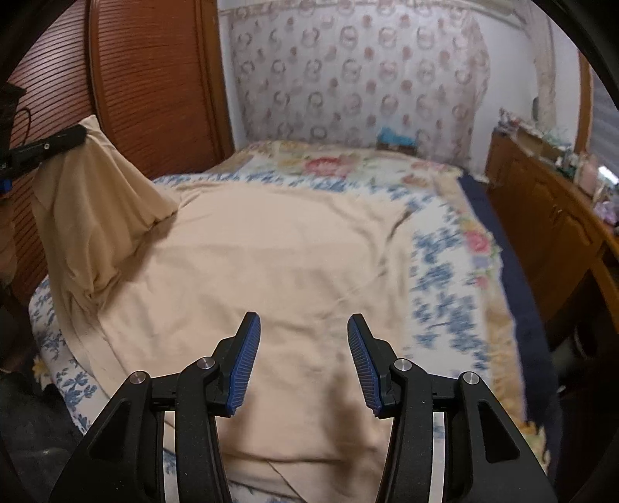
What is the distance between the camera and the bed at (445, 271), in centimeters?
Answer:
23.2cm.
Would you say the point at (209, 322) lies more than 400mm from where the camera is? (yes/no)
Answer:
No.
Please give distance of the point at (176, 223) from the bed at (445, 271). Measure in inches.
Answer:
14.6in.
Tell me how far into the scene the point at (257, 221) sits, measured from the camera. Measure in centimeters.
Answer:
31.1cm.
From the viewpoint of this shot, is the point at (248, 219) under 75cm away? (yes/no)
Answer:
Yes.
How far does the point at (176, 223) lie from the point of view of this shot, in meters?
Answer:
0.327m.
